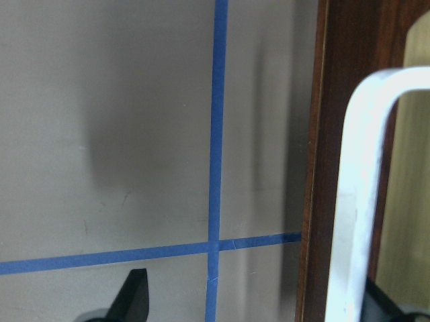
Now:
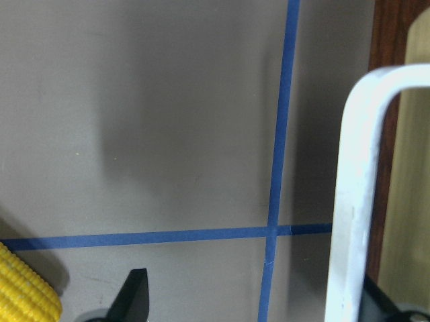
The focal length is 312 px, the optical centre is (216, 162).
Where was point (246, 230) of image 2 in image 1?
[186, 247]
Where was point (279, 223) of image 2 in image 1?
[220, 238]
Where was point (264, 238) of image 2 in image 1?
[205, 254]
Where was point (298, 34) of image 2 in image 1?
[228, 40]
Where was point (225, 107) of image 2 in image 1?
[153, 119]
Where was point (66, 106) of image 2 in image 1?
out of view
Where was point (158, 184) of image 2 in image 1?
[83, 203]
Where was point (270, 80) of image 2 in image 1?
[201, 88]
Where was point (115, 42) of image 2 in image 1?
[22, 52]
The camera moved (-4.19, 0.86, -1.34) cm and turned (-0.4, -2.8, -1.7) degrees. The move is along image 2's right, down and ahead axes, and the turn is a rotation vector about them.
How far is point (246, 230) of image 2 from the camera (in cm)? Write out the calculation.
Match in image 1: (186, 247)
Lens distortion: small
Without the rotation = (186, 247) rotated by (0.4, 2.8, 1.7) degrees = (199, 244)
Disparity in x = 199 - 246 = -47 px
Pixels from centre = 199 - 216 = -17 px
Depth = (focal length × move right - pixels from centre × move ahead) / disparity = (312 × (-4.19) - (-17) × (-1.34)) / (-47) = (-1307.28 - 22.78) / (-47) = -1330.06 / (-47) = 28.3 cm
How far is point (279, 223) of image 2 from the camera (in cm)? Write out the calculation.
Match in image 1: (220, 238)
Lens distortion: small
Without the rotation = (220, 238) rotated by (0.4, 2.8, 1.7) degrees = (233, 236)
Disparity in x = 233 - 279 = -46 px
Pixels from centre = 233 - 216 = 17 px
Depth = (focal length × move right - pixels from centre × move ahead) / disparity = (312 × (-4.19) - 17 × (-1.34)) / (-46) = (-1307.28 - (-22.78)) / (-46) = -1284.5 / (-46) = 27.9 cm
